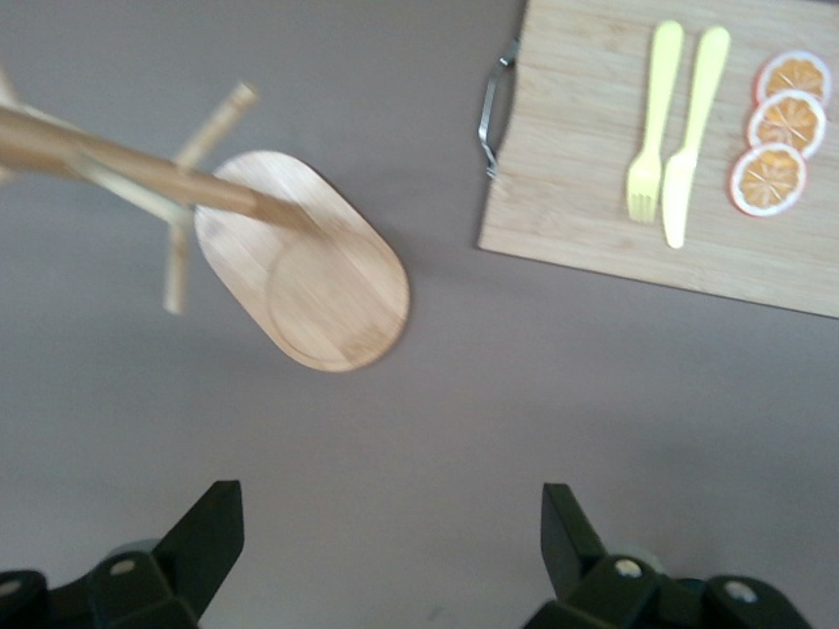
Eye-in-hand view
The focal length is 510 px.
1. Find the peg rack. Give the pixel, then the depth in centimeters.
(321, 261), 45 cm
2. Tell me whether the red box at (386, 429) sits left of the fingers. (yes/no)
I don't see the red box anywhere in the frame.
